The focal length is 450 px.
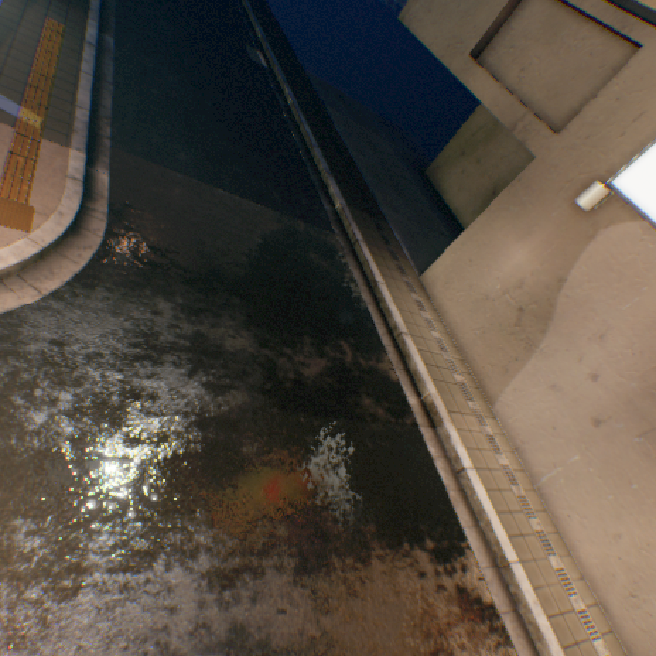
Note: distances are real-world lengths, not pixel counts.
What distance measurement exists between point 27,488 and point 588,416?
25.2ft

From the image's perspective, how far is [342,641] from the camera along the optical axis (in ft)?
14.2

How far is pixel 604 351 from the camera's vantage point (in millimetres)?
7464

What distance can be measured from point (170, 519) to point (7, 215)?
395 centimetres

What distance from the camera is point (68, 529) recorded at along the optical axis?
11.7ft

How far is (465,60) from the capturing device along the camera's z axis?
1124cm

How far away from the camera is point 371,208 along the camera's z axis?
40.1 feet

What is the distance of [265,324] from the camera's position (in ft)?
22.5

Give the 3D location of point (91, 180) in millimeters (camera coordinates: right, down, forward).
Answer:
(-3578, -2208, 6676)

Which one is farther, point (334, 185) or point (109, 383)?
point (334, 185)

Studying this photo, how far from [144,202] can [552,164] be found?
7.33 meters

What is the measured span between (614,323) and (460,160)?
1105 centimetres

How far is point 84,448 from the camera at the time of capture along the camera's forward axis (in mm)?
4065

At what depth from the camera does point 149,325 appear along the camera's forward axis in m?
5.51

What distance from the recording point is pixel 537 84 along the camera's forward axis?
9.86m

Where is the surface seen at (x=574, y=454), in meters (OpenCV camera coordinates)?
(3.91, 2.05, 7.45)

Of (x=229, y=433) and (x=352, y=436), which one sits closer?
(x=229, y=433)

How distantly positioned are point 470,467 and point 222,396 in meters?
4.09

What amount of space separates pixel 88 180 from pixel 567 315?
8021mm

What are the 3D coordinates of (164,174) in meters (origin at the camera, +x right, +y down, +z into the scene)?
(-2.92, -2.70, 7.97)

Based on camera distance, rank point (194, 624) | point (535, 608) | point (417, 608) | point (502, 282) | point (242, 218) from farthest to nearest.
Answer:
point (502, 282)
point (242, 218)
point (535, 608)
point (417, 608)
point (194, 624)

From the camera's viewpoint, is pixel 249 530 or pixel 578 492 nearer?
pixel 249 530

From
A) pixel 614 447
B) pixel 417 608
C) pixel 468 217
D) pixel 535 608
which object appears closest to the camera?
pixel 417 608
